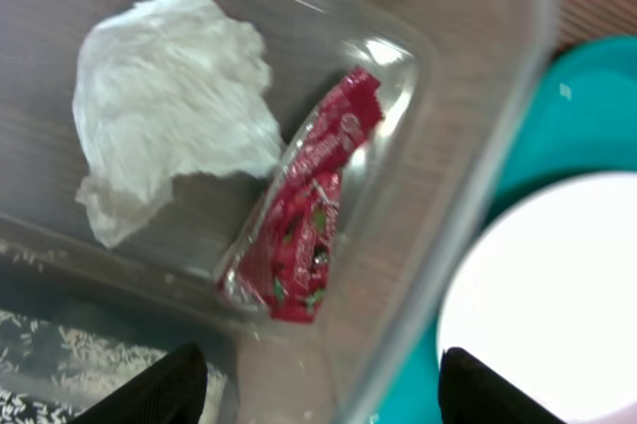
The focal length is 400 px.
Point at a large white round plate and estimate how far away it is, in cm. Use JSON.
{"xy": [578, 309], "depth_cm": 25.1}
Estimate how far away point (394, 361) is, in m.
0.257
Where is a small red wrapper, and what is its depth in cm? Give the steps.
Position in the image: (272, 272)
Edge pixels: (261, 311), (337, 85)
Apparent span = √((337 − 261)² + (311 − 85)²) = 238 px
Real span ≈ 12.4 cm
Depth = focal length × real span / apparent span = 400 × 12.4 / 238 = 20.8 cm
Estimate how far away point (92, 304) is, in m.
0.236
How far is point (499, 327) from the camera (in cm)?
25.2
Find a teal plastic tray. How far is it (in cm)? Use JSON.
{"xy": [622, 117], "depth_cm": 22.3}
